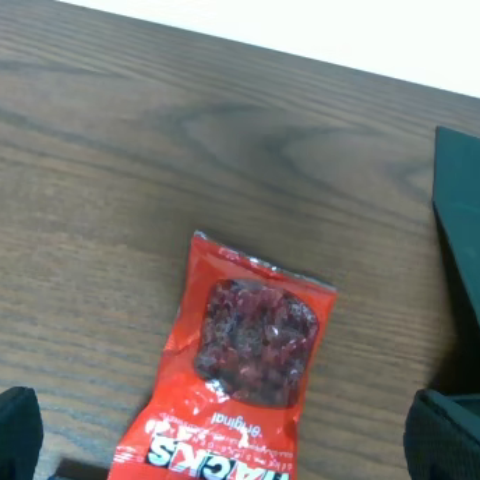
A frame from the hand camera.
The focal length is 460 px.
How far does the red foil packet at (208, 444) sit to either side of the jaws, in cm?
0.7 cm left
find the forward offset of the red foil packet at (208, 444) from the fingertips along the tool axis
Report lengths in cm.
12.2 cm
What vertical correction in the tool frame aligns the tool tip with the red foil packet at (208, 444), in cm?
15.1 cm down
